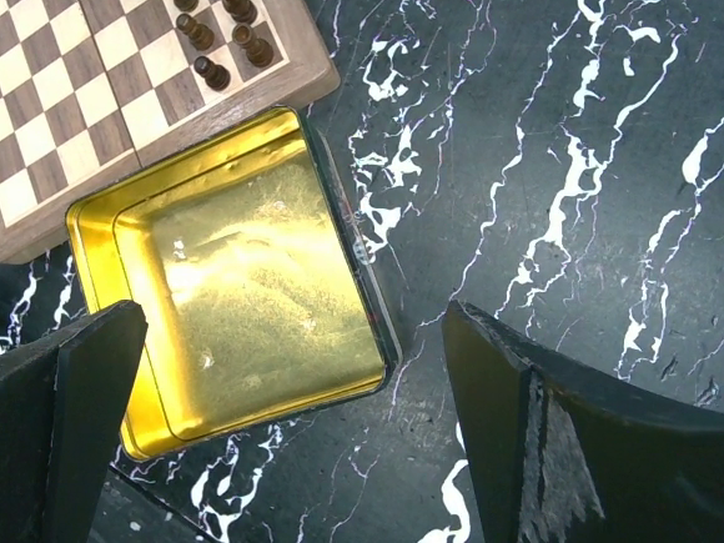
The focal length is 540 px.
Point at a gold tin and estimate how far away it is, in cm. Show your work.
Location: (212, 240)
Endpoints: (188, 150), (267, 420)
Apparent size = √((267 − 188)² + (420 − 150)²) = 281 px
Actual size ≈ 18.0 cm
Depth = focal length × actual size / apparent size = 540 × 18.0 / 281 = 34.6 cm
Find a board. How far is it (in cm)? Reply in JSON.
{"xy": [84, 100], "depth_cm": 38.3}
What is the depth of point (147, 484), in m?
0.378
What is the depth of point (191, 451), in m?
0.370
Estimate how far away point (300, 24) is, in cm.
33.9
